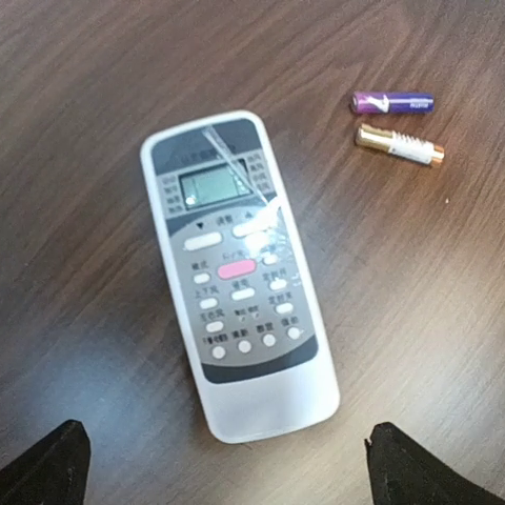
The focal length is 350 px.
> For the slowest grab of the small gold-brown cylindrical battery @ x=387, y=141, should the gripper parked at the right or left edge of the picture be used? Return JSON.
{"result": "left"}
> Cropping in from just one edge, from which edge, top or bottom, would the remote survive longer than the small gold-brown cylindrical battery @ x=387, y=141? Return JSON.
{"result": "top"}
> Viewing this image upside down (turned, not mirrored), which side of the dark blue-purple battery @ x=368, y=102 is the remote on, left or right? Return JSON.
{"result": "right"}
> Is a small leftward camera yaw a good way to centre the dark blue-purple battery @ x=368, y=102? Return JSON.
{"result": "no"}
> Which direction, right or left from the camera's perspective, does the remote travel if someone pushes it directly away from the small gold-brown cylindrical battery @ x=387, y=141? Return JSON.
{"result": "left"}
